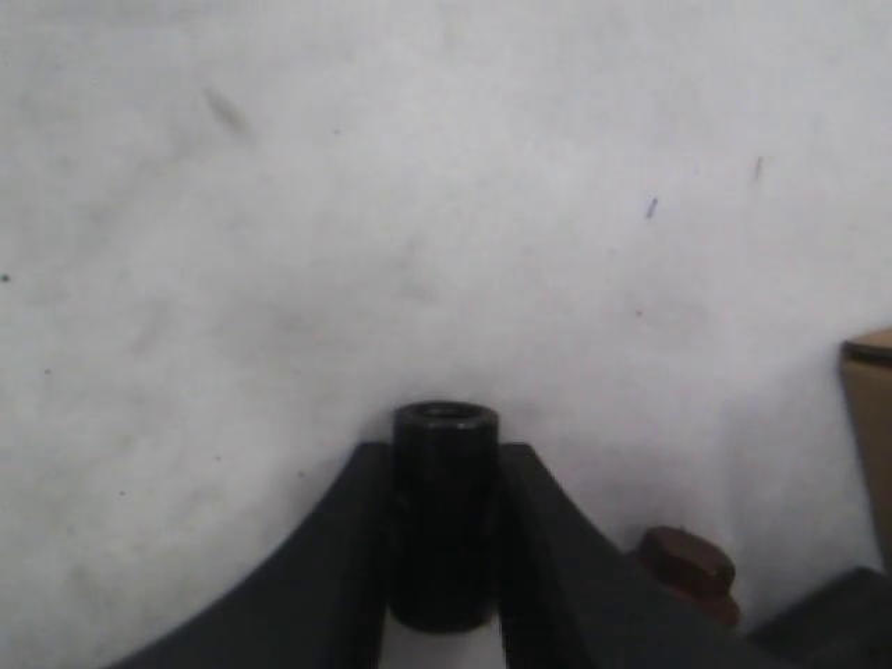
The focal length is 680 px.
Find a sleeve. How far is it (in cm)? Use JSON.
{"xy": [446, 537], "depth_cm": 10.4}
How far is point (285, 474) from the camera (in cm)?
12.1
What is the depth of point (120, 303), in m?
0.116
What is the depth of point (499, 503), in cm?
10.8
